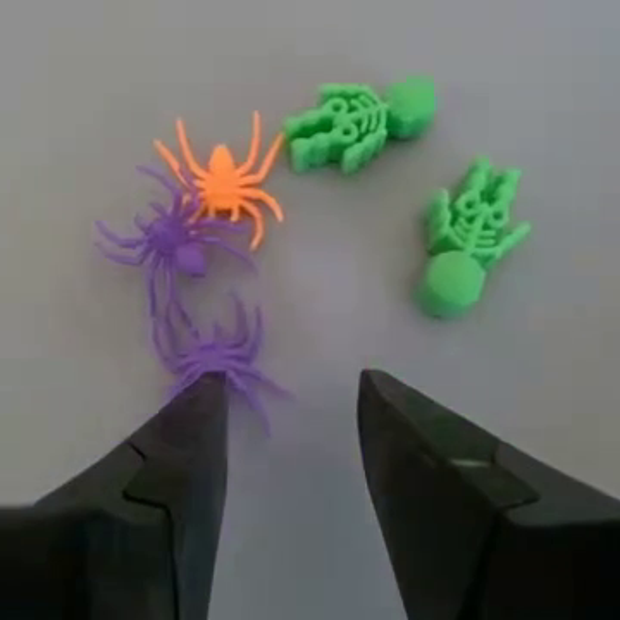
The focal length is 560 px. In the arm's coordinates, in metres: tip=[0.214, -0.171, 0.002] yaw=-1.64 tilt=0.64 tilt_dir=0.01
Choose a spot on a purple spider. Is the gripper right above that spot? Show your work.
Purple spider: pixel (209, 348)
Where the gripper would land: (294, 406)
Gap right in the image ≈ -0.018 m
Gap up in the image ≈ 0.012 m
Image right, in the arm's axes = (cos(yaw), sin(yaw)) = (cos(-1.64), sin(-1.64)) = (-0.069, -0.998)
Image up, in the arm's axes = (-sin(yaw), cos(yaw)) = (0.998, -0.069)
Move = gap right * image right + gap up * image up = -0.018 * (-0.069, -0.998) + 0.012 * (0.998, -0.069) = (0.013, 0.017) m
New position = tip + move = (0.214, -0.171) + (0.013, 0.017) = (0.227, -0.154) m
Distance to move = sqrt(0.013^2 + 0.017^2) = 0.021 m
Lined up (within 0.02 m)? 0.021 >= 0.02, so no
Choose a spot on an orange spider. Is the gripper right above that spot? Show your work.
Orange spider: pixel (219, 178)
Where the gripper would land: (294, 406)
Gap right in the image ≈ -0.015 m
Gap up in the image ≈ 0.050 m
Image right, in the arm's axes = (cos(yaw), sin(yaw)) = (cos(-1.64), sin(-1.64)) = (-0.069, -0.998)
Image up, in the arm's axes = (-sin(yaw), cos(yaw)) = (0.998, -0.069)
Move = gap right * image right + gap up * image up = -0.015 * (-0.069, -0.998) + 0.050 * (0.998, -0.069) = (0.051, 0.012) m
New position = tip + move = (0.214, -0.171) + (0.051, 0.012) = (0.265, -0.159) m
Distance to move = sqrt(0.051^2 + 0.012^2) = 0.052 m
Lined up (within 0.02 m)? 0.052 >= 0.02, so no
